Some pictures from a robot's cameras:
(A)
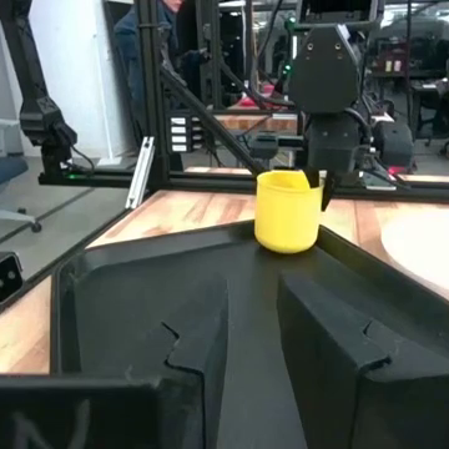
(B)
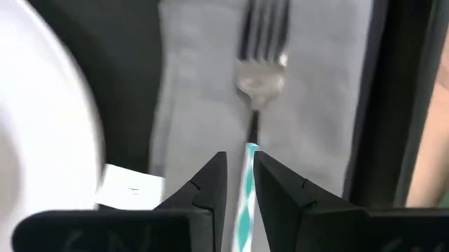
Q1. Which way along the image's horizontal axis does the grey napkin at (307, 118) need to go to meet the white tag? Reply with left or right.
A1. left

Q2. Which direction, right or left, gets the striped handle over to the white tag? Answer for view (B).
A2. left

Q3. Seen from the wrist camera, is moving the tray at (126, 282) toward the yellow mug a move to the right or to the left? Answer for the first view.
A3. right

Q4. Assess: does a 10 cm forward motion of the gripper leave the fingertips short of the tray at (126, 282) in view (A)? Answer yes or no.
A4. Yes.

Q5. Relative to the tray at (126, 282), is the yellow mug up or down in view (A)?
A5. up

